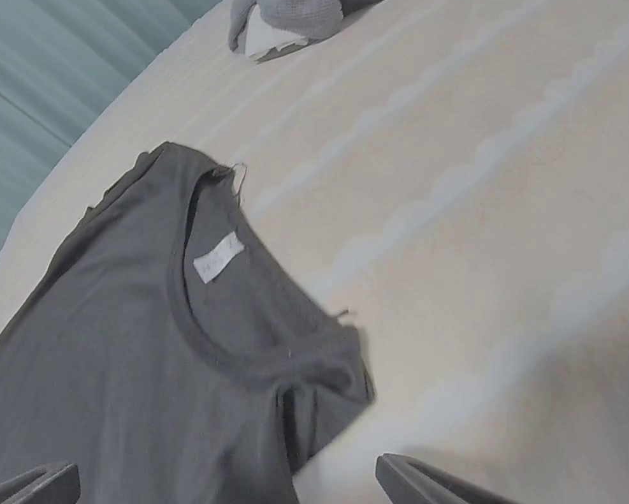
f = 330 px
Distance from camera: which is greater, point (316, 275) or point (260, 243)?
That's point (260, 243).
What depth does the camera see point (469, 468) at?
The depth is 92 millimetres.
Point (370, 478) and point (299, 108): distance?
It comes to 249 millimetres.
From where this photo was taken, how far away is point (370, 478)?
Looks like 102 millimetres.
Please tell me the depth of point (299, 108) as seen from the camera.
The camera is 259 millimetres from point (299, 108).
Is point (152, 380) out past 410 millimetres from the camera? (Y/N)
N.
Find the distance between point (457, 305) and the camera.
Roughly 126 millimetres.
